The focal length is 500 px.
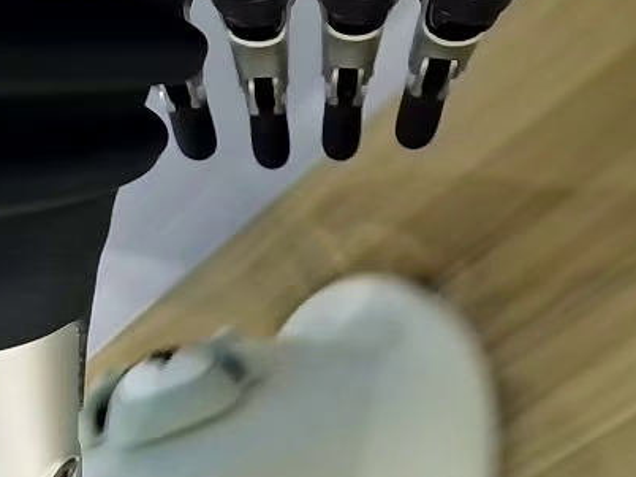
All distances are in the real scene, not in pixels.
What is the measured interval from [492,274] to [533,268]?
2.1 centimetres

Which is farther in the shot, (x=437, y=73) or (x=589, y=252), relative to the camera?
(x=589, y=252)

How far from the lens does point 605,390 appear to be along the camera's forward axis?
8.86 inches

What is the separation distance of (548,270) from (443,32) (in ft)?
0.53

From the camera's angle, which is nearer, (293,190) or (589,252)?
(589,252)

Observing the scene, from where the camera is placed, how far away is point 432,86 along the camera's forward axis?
0.14m

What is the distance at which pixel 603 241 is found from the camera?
0.759 feet

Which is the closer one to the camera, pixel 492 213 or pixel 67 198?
pixel 67 198

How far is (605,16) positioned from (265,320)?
0.28 m

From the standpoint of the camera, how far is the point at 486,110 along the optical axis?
27.3 cm

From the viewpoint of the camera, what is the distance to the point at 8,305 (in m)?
0.07

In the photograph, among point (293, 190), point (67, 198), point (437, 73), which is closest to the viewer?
point (67, 198)

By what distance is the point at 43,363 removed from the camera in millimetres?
75

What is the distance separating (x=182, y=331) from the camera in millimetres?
435

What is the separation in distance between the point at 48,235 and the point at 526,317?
234mm

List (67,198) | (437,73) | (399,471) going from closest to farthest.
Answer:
(67,198) → (437,73) → (399,471)

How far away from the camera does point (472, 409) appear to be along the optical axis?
242mm

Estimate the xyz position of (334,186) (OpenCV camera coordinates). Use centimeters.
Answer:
(1.1, -3.6, 33.7)

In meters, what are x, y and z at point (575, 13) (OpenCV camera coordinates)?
(0.128, -0.112, 0.250)

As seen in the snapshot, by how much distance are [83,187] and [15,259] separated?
0.01m

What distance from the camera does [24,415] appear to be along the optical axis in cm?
7.8

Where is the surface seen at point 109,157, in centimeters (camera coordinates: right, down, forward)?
(-2.5, -1.0, 6.0)

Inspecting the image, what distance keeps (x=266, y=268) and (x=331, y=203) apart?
0.250 ft
